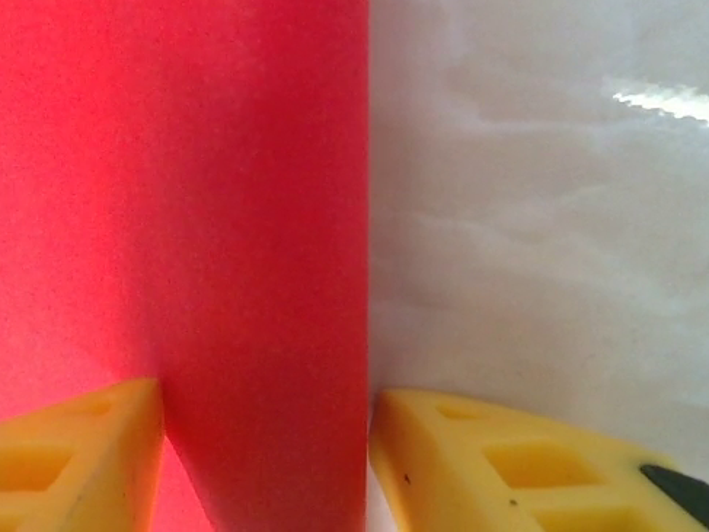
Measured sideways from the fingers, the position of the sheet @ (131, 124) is 21 mm to the left.
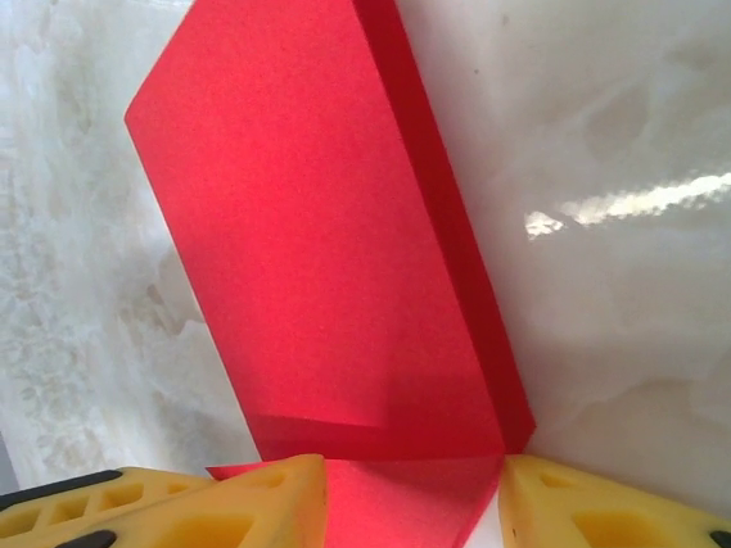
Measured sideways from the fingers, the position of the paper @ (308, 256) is 22 mm to the left.
